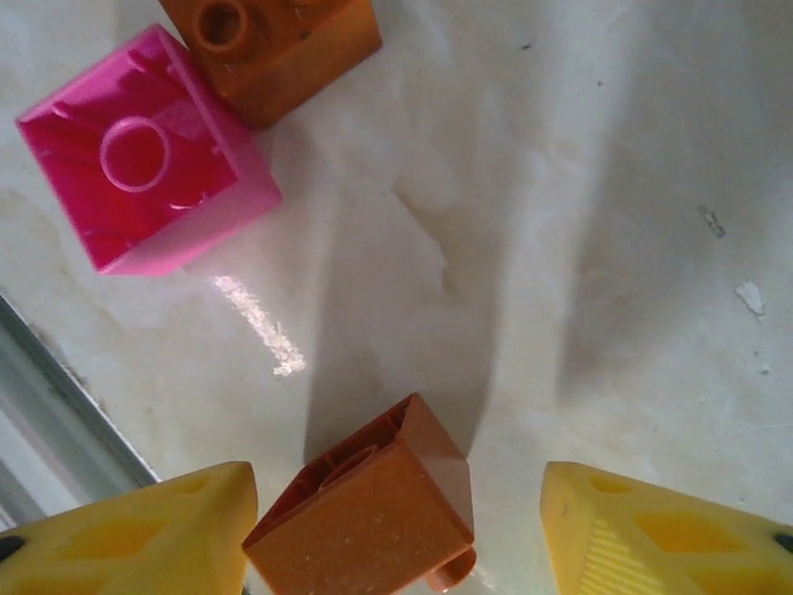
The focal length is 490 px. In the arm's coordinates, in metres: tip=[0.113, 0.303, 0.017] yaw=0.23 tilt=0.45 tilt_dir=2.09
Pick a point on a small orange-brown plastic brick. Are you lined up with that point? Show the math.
Small orange-brown plastic brick: at (366, 527)
Where the gripper would land: (400, 486)
Error right in the picture ≈ -0.003 m
Error up in the picture ≈ 0.002 m
Picture right, in the arm's axes = (cos(yaw), sin(yaw)) = (cos(0.23), sin(0.23)) = (0.974, 0.228)
Picture up, in the arm's axes = (-sin(yaw), cos(yaw)) = (-0.228, 0.974)
Move = error right × picture right + error up × picture up = -0.003 × (0.974, 0.228) + 0.002 × (-0.228, 0.974) = (-0.003, 0.001) m
New position = tip + move = (0.113, 0.303) + (-0.003, 0.001) = (0.110, 0.304) m
Length of the move = √((-0.003)² + 0.001²) = 0.003 m
Lined up (within 0.02 m)? 0.003 < 0.02, so yes
